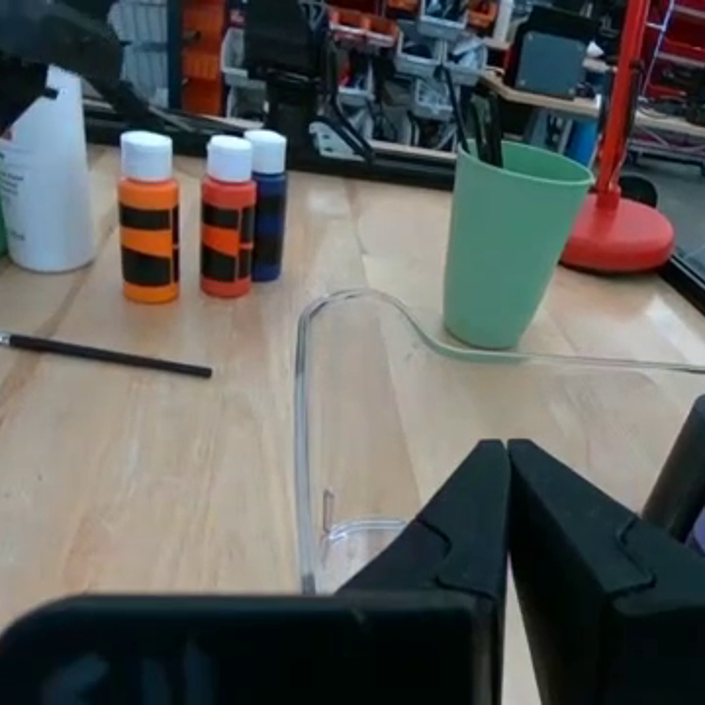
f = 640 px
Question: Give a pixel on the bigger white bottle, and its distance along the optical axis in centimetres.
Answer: column 53, row 179, 36.5cm

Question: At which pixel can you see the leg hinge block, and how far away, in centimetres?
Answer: I don't see any leg hinge block in this image.

